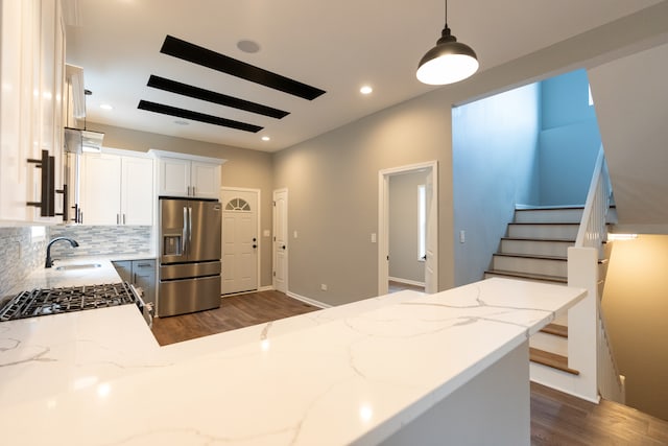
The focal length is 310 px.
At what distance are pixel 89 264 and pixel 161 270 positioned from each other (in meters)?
0.97

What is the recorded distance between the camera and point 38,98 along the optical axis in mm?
955

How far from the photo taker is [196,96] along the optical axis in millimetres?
3697

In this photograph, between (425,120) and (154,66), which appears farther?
(425,120)

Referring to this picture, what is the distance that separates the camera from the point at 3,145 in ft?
2.17

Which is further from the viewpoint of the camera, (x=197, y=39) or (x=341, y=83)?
(x=341, y=83)

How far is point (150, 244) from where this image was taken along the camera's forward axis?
16.2 ft

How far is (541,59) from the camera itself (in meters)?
2.77

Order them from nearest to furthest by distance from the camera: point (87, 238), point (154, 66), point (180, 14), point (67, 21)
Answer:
point (67, 21)
point (180, 14)
point (154, 66)
point (87, 238)

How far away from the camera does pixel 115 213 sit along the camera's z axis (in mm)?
4426

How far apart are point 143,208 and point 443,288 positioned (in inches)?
171

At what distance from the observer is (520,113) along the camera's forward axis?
191 inches

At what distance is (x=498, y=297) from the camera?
3.79ft

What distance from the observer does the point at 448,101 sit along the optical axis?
3.40 meters

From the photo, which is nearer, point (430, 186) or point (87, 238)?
point (430, 186)

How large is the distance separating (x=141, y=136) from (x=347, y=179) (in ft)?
11.0

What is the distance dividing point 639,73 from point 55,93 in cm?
375

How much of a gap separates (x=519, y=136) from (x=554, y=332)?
10.6ft

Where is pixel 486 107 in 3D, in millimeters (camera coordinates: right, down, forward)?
(1935, -1466, 3926)

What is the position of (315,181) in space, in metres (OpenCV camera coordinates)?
(-0.31, -0.71, 5.26)

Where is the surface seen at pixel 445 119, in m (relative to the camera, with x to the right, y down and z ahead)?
(1.23, -1.14, 3.44)

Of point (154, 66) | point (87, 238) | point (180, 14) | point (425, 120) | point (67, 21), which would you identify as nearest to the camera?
point (67, 21)

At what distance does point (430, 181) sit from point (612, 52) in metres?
1.78
